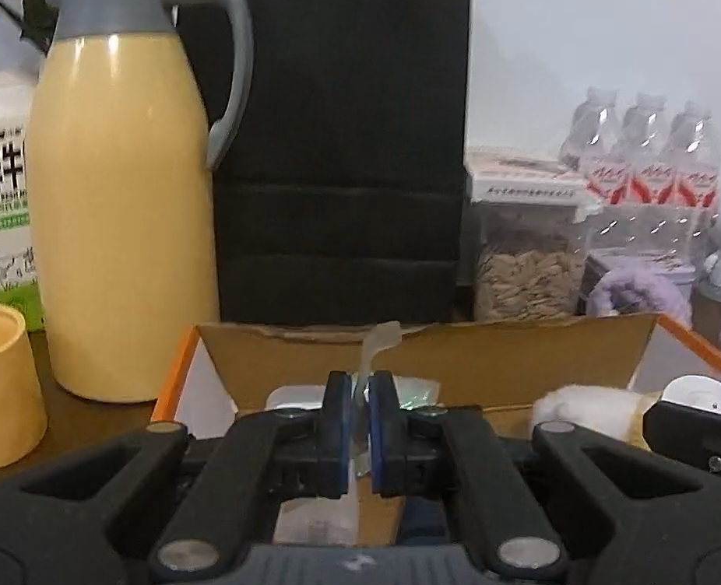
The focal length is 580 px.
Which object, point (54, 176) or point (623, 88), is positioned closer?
point (54, 176)

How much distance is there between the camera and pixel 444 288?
51.6cm

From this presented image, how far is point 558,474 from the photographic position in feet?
0.28

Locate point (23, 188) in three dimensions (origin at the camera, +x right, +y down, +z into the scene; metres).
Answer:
(-0.286, -0.083, 0.429)

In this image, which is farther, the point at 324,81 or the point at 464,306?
the point at 464,306

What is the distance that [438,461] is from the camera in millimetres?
98

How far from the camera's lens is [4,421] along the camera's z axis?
30.1cm

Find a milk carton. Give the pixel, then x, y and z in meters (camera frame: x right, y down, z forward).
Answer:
[3, 206], at (-0.303, -0.067, 0.422)

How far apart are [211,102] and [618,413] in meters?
0.40

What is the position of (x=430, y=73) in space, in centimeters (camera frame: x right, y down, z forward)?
(5.8, -17.9, 45.2)

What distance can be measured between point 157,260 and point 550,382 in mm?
284

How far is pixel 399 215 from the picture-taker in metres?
0.50

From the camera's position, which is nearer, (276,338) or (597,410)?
(597,410)

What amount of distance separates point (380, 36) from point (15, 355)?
364mm

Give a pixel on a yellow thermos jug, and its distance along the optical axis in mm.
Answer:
(124, 222), 350 mm

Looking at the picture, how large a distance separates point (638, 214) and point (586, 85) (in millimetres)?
150

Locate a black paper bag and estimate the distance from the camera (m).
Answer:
(342, 144), 0.480 m

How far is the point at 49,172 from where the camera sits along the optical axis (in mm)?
333

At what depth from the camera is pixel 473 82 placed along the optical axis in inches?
22.23

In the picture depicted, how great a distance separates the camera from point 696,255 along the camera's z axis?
0.61 m

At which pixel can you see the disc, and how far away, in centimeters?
(704, 397), 17.0 centimeters

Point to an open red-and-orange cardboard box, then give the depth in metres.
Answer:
[521, 350], 0.382 metres

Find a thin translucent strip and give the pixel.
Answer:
(381,346)
